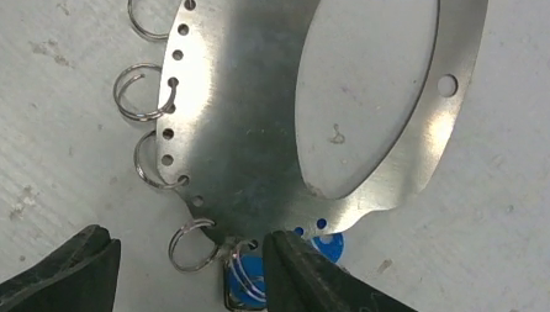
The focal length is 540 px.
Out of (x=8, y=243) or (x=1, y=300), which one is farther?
(x=8, y=243)

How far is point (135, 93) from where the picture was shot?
0.198m

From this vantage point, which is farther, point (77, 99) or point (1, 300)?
point (77, 99)

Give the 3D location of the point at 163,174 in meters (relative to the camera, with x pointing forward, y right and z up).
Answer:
(0.202, -0.043, -0.007)

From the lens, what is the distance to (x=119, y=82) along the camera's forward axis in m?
0.196

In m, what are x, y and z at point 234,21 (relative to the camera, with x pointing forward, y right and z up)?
(0.204, -0.016, 0.051)

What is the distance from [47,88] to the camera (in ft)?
0.623

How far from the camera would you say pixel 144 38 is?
0.647 ft

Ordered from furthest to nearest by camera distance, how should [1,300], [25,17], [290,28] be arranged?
1. [290,28]
2. [25,17]
3. [1,300]

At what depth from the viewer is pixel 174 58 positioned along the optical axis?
200 mm

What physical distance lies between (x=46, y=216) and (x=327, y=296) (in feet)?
0.455

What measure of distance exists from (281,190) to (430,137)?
64 millimetres

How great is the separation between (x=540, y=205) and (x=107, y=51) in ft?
0.617

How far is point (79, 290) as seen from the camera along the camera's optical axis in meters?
0.099

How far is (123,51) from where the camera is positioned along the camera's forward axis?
7.70 inches

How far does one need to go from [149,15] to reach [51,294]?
0.439 feet

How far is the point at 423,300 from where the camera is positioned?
0.232 meters

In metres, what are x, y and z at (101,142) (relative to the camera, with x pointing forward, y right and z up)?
(0.196, -0.066, 0.005)

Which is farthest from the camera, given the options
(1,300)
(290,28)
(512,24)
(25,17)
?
(512,24)

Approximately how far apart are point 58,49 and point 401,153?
139mm

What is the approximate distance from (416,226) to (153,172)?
0.358 feet

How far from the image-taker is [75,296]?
0.096 meters

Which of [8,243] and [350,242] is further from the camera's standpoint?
[350,242]
